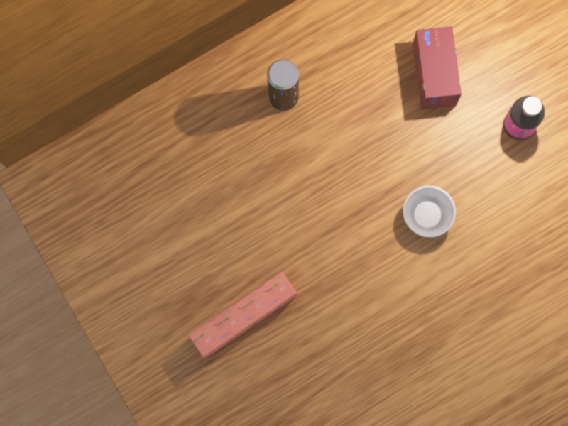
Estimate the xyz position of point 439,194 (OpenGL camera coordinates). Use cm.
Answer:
(26.7, 3.2, -200.9)

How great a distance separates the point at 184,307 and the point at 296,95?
0.410m

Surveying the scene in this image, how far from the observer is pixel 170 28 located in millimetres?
2222

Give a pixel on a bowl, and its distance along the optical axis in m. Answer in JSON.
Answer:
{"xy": [429, 211], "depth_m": 2.019}

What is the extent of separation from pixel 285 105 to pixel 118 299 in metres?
0.440

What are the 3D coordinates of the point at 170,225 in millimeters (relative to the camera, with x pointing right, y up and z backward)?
(-197, -22, -2024)

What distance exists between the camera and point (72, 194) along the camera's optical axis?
2036 mm

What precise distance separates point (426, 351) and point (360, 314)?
12.7 centimetres

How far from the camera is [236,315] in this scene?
1.953 meters

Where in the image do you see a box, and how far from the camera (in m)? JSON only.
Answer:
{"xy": [437, 67], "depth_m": 1.999}

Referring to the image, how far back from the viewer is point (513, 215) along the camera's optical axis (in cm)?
202.0

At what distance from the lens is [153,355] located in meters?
1.981

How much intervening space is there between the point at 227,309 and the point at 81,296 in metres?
0.258

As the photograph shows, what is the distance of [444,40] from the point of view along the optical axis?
79.05 inches

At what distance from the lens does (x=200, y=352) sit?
6.373ft

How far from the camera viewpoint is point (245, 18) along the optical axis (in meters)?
2.403
